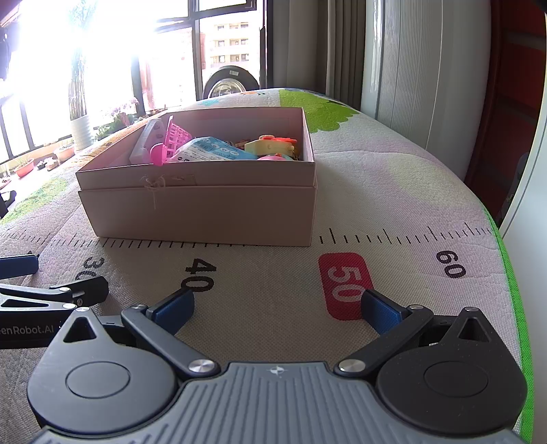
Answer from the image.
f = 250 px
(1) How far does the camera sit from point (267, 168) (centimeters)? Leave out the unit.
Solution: 15.3
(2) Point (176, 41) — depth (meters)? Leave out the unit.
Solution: 1.911
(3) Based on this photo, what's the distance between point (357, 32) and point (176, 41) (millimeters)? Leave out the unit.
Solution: 2281
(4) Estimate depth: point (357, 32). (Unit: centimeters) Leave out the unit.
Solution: 54.4
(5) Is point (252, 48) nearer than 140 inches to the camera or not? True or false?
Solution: true
